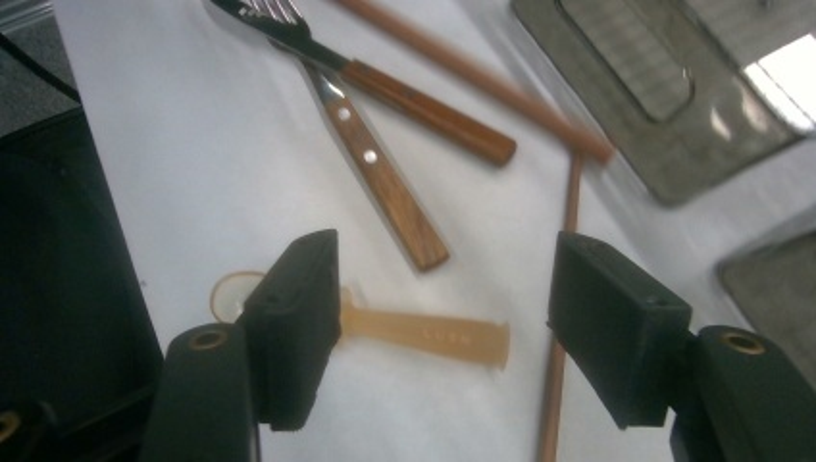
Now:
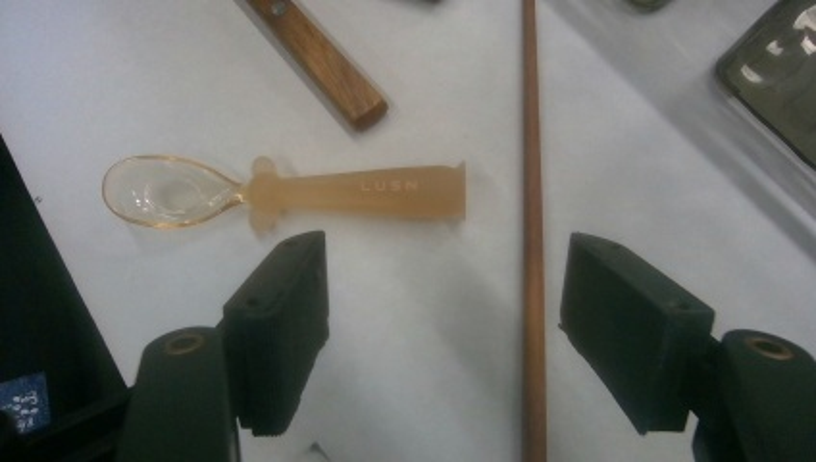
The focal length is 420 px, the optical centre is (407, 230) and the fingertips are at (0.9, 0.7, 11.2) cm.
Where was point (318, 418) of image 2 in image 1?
out of view
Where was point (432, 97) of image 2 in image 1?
[485, 251]
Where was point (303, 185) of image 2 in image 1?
[374, 320]
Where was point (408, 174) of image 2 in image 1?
[463, 327]
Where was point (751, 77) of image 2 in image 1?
[743, 287]
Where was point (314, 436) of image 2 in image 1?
out of view
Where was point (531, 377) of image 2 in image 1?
out of view
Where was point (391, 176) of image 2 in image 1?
[449, 327]
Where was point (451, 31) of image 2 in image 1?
[508, 196]
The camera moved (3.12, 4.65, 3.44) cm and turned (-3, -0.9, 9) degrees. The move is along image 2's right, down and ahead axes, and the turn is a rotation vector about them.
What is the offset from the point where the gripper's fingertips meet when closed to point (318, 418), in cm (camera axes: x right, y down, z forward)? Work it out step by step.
Same point in image 1: out of view, so can't triangulate
Depth by eye ≈ 14.2 cm
Right of the camera = (x - centre x) * depth / focal length = (318 - 407) * 14.2 / 420 = -3.0 cm
Down from the camera = (y - centre y) * depth / focal length = (418 - 230) * 14.2 / 420 = 6.4 cm
From the fingertips = (right, down, depth) - fingertips = (-3.0, 6.4, 14.2) - (0.9, 0.7, 11.2) = (-3.9, 5.7, 3.0) cm
Between the fingers? no
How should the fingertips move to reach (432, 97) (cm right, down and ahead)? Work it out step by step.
Same point in image 1: (485, 251)
Lens distortion: small
With the camera's turn undone = (485, 251) rotated by (3, 0.9, -9) degrees = (492, 216)
Disparity in y = 216 - 97 = 119 px
Pixels from centre = 216 - 230 = -14 px
Depth = (focal length * move down - pixels from centre * move ahead) / disparity = (420 * 4.65 - (-14) * 3.44) / 119 = (1953 - (-48.16)) / 119 = 2001.16 / 119 = 16.8 cm
Right of the camera = (x - centre x) * depth / focal length = (432 - 407) * 16.8 / 420 = 1.0 cm
Down from the camera = (y - centre y) * depth / focal length = (97 - 230) * 16.8 / 420 = -5.3 cm
From the fingertips = (right, down, depth) - fingertips = (1.0, -5.3, 16.8) - (0.9, 0.7, 11.2) = (0.1, -6.0, 5.6) cm
Between the fingers? no
